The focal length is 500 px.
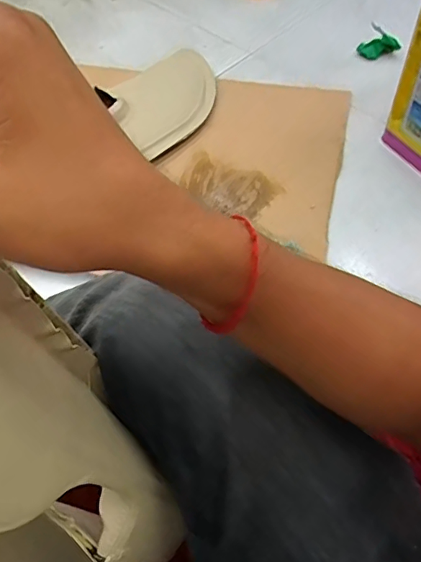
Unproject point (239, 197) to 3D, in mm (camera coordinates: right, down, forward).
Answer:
(53, -152, 909)

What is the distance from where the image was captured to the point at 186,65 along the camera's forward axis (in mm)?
1082

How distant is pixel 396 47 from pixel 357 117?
8.71 inches

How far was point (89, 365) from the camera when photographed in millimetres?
364

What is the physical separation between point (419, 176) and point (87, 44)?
847 millimetres

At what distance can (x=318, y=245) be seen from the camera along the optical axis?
0.871m

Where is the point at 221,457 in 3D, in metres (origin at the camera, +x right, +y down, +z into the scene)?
(0.007, 0.121, 0.337)

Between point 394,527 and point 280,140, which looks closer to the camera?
point 394,527

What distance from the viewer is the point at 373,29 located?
1116 millimetres

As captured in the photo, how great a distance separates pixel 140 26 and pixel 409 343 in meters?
1.272

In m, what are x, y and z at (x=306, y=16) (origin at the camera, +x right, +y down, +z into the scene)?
(0.250, -0.691, 1.308)

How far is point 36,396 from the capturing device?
256 mm

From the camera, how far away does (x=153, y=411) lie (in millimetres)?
351

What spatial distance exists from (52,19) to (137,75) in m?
0.399

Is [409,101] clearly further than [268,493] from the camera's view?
Yes

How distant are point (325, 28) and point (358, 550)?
122.5 centimetres

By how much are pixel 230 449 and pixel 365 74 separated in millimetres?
1043

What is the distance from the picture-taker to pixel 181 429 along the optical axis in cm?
34.3

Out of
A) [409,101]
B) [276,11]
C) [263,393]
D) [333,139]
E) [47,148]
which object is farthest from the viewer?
[276,11]

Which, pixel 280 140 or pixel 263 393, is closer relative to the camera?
pixel 263 393

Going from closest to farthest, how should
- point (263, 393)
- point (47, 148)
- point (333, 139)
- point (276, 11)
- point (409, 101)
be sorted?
point (47, 148) → point (263, 393) → point (409, 101) → point (333, 139) → point (276, 11)

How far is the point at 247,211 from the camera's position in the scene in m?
0.893

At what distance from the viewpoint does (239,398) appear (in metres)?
0.329
